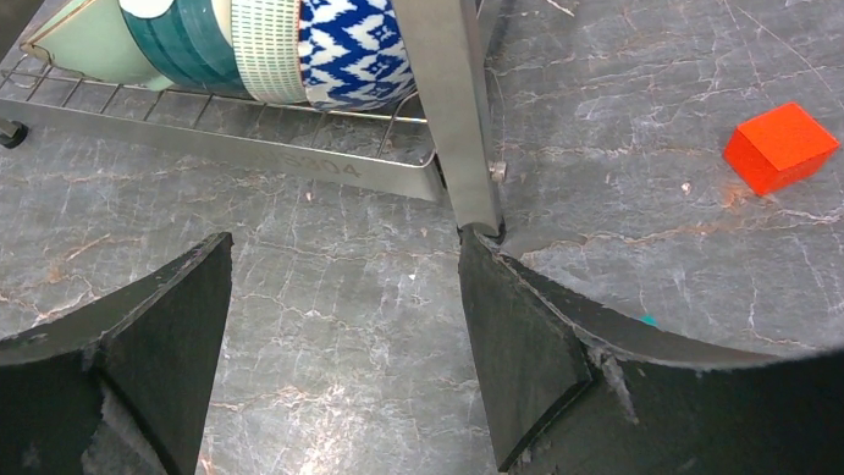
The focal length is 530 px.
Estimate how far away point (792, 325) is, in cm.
20.6
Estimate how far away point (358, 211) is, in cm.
29.1
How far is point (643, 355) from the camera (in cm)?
6.4
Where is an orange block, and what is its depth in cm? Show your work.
Pixel: (778, 148)
Endpoints: (751, 119), (805, 177)
Apparent span = sqrt((805 - 751)^2 + (177 - 119)^2) = 79 px
True span: about 3.2 cm
Distance from the camera = focal length * true span / apparent span = 530 * 3.2 / 79 = 21.5 cm
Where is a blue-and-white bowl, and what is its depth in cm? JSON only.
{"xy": [354, 11], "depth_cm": 19.2}
